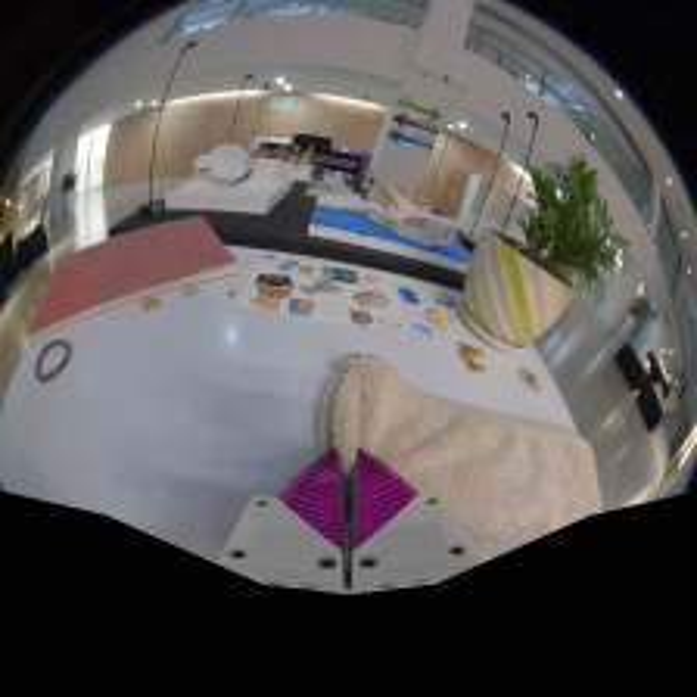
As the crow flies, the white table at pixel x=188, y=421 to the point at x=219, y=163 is 79.5 cm.
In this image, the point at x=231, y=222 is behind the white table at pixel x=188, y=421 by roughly 37.8 cm.
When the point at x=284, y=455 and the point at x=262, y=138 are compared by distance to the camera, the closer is the point at x=284, y=455.
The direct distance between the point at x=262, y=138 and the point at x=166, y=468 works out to 585.0 cm.
